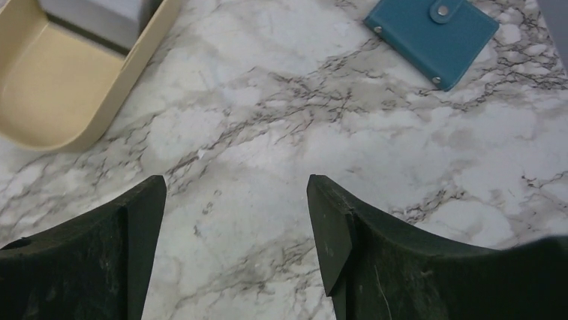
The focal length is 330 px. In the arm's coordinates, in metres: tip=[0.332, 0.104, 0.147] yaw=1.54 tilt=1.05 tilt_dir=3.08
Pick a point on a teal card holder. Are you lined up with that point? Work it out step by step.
Teal card holder: at (425, 19)
Spot straight below the gripper: (233, 189)
Error right in the picture ≈ 0.178 m
Error up in the picture ≈ 0.155 m
Picture right, in the arm's axes = (cos(yaw), sin(yaw)) = (cos(1.54), sin(1.54)) = (0.031, 1.000)
Picture up, in the arm's axes = (-sin(yaw), cos(yaw)) = (-1.000, 0.031)
Move = error right × picture right + error up × picture up = 0.178 × (0.031, 1.000) + 0.155 × (-1.000, 0.031) = (-0.149, 0.183) m
New position = tip + move = (0.332, 0.104) + (-0.149, 0.183) = (0.183, 0.287) m
Distance to move = √((-0.149)² + 0.183²) = 0.236 m
Lined up (within 0.02 m)? 0.236 ≥ 0.02, so no
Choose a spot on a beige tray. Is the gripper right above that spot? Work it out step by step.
Beige tray: at (45, 83)
Spot straight below the gripper: (233, 189)
Error right in the picture ≈ -0.159 m
Error up in the picture ≈ 0.088 m
Picture right, in the arm's axes = (cos(yaw), sin(yaw)) = (cos(1.54), sin(1.54)) = (0.031, 1.000)
Picture up, in the arm's axes = (-sin(yaw), cos(yaw)) = (-1.000, 0.031)
Move = error right × picture right + error up × picture up = -0.159 × (0.031, 1.000) + 0.088 × (-1.000, 0.031) = (-0.093, -0.156) m
New position = tip + move = (0.332, 0.104) + (-0.093, -0.156) = (0.239, -0.052) m
Distance to move = √((-0.093)² + (-0.156)²) = 0.182 m
Lined up (within 0.02 m)? 0.182 ≥ 0.02, so no
